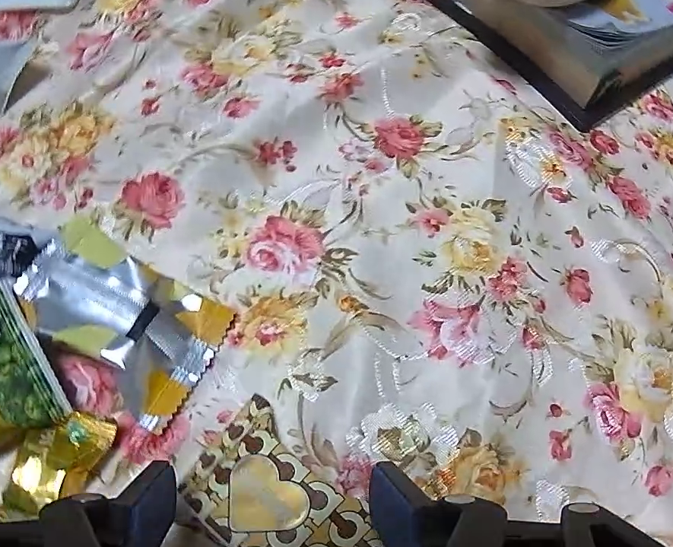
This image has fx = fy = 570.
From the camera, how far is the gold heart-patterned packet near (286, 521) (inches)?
About 6.6 in.
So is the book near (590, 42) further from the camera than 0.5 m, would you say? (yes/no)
No.
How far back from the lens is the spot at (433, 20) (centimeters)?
About 27.2 cm.
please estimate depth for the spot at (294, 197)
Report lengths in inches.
About 8.9 in.
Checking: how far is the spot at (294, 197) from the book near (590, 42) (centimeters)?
About 15.7 cm.
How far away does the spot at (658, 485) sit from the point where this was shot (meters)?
About 0.176 m.
